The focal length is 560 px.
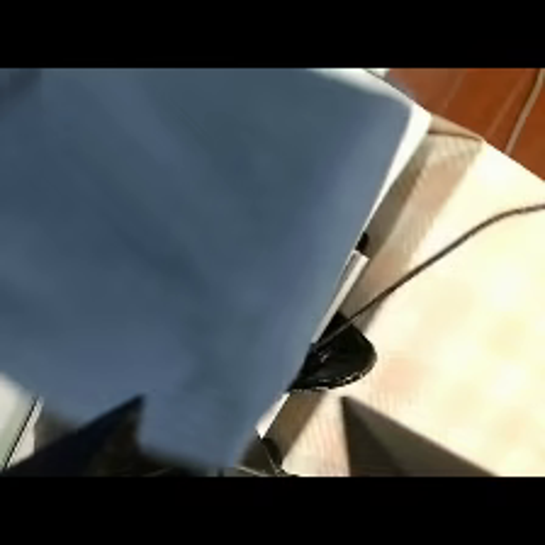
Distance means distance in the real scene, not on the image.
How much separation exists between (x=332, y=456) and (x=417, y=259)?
186mm

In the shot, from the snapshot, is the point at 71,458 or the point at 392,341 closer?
the point at 71,458

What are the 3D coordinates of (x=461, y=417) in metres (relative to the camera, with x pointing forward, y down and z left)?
(0.518, 0.106, -0.208)

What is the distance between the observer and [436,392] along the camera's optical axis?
1.641 feet

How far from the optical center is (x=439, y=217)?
17.50 inches

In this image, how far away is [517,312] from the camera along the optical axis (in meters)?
0.494

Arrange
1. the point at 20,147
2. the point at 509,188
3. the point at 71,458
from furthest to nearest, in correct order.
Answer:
the point at 509,188 → the point at 20,147 → the point at 71,458

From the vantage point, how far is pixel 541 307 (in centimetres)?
49.9

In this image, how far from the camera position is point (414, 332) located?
0.472m

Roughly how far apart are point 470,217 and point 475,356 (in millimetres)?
129

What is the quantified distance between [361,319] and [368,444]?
0.975 ft

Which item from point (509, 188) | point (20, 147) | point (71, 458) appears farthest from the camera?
point (509, 188)

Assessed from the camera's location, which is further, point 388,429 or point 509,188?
point 509,188

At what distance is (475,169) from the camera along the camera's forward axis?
1.425ft

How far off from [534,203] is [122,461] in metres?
0.423

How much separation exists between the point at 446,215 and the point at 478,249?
45mm

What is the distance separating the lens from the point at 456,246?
0.456 m

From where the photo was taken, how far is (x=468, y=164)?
0.433m

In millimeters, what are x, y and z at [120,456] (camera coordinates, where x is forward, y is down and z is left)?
(169, 46, 35)

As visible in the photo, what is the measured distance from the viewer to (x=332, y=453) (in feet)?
1.608

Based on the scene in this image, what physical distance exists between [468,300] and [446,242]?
0.195 feet

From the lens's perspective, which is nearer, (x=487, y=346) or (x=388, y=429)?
(x=388, y=429)

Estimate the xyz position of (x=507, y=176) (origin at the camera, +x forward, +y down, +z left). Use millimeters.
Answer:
(444, -100, -215)
